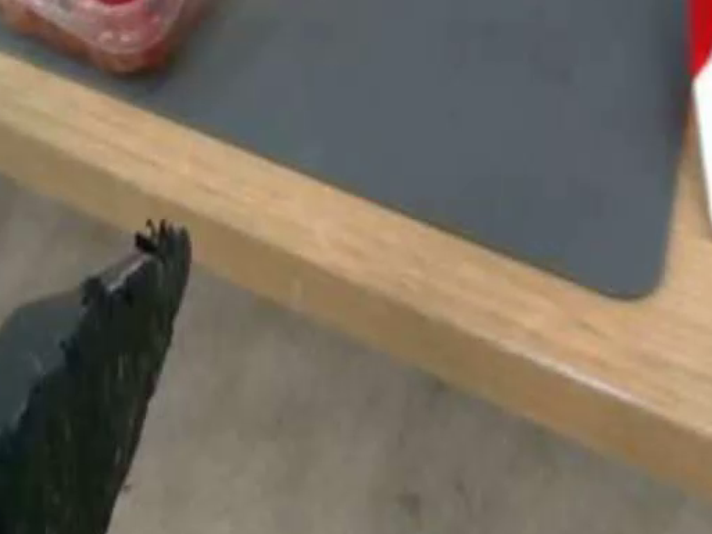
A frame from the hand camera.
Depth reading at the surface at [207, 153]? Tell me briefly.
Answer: The estimated depth of the surface at [207, 153] from the camera is 251 millimeters.
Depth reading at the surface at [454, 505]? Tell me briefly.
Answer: The estimated depth of the surface at [454, 505] from the camera is 1023 millimeters.
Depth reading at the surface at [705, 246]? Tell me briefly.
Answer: The estimated depth of the surface at [705, 246] from the camera is 225 millimeters.
